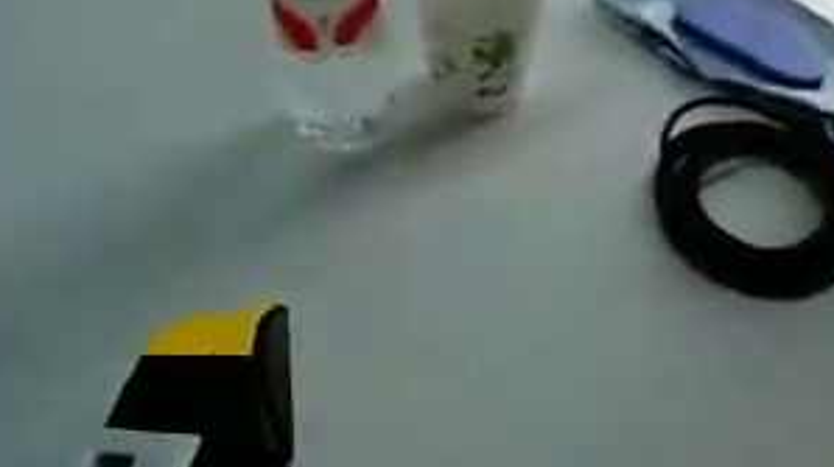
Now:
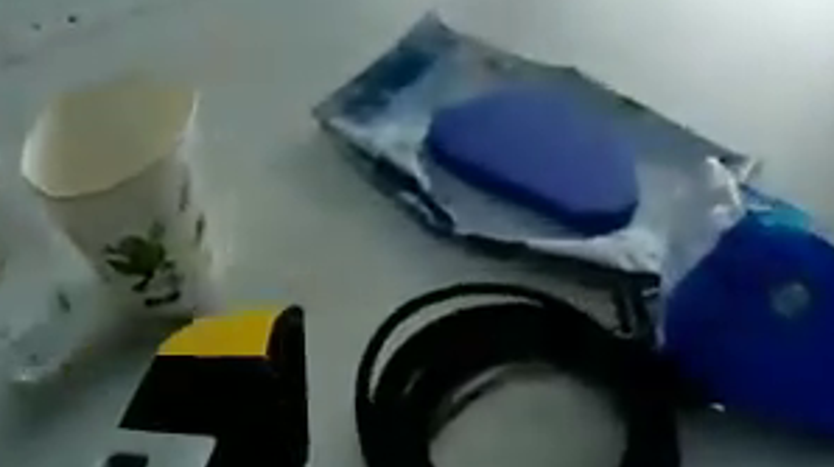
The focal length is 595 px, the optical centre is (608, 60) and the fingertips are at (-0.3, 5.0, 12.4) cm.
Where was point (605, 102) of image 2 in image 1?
[800, 12]
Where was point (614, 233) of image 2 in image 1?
[813, 90]
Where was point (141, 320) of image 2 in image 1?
[454, 113]
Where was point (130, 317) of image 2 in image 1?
[445, 110]
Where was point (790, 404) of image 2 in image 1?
out of view
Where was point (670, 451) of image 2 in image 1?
out of view
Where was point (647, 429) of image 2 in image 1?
out of view
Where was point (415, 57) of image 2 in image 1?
out of view
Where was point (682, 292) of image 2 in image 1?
out of view
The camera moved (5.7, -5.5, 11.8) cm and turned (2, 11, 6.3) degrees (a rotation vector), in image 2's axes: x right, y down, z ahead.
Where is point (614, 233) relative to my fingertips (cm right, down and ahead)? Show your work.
Match in image 1: (813, 90)
Lens distortion: small
Without the rotation = (813, 90) rotated by (-2, -11, -6.3) degrees = (695, 93)
Parallax in y = 93 - 233 = -140 px
Pixels from centre = 93 - 60 = 33 px
Depth = (focal length × move down - pixels from centre × move ahead) / parallax = (595 × (-5.5) - 33 × 11.8) / (-140) = (-3272.5 - 389.4) / (-140) = -3661.9 / (-140) = 26.2 cm
Right of the camera ≈ 0.3 cm
Down from the camera ≈ 7.8 cm
Offset = (right, down, depth) - fingertips = (0.3, 7.8, 26.2) - (-0.3, 5.0, 12.4) = (0.6, 2.8, 13.8) cm
Would the fingertips close on that exact spot? no
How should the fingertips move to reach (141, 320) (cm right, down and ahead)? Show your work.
Match in image 1: (454, 113)
Lens distortion: too large to triangulate
Estimated depth ≈ 16.3 cm
Right of the camera ≈ -18.5 cm
Down from the camera ≈ 10.3 cm
Offset = (right, down, depth) - fingertips = (-18.5, 10.3, 16.3) - (-0.3, 5.0, 12.4) = (-18.2, 5.3, 3.9) cm
Would the fingertips close on that exact spot? no
